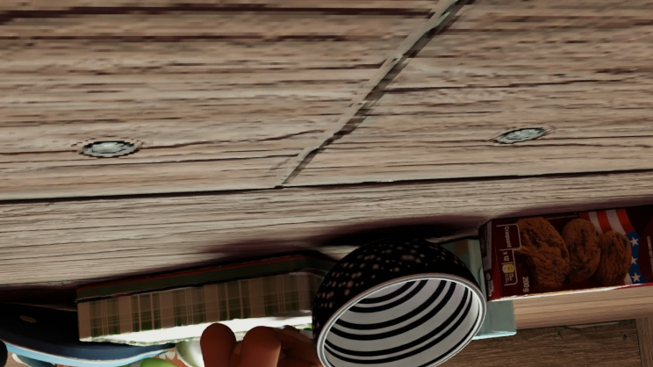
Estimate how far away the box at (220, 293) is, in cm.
65.9
